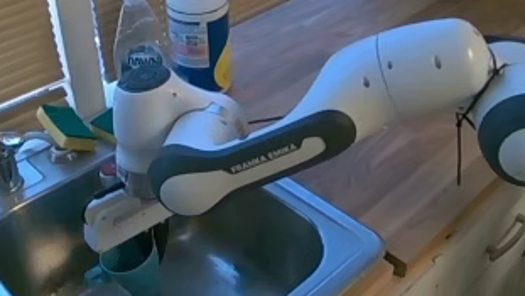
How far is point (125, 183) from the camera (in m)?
0.928
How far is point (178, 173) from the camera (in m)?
0.787
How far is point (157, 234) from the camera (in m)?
1.019
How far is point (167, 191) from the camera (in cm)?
79.6
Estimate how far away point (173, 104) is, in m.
0.868
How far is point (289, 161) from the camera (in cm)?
77.2
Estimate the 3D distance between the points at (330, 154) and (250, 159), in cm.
9.0
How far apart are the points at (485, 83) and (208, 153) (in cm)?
32.2
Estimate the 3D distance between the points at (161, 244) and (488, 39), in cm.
56.6
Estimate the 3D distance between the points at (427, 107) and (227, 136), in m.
0.248
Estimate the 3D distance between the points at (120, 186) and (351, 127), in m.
0.352
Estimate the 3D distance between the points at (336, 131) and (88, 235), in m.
0.405
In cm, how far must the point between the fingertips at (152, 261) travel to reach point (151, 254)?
3.3
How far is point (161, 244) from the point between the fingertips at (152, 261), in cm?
4.2
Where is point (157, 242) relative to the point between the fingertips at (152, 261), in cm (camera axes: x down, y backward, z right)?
-3.7, 2.9, 1.2
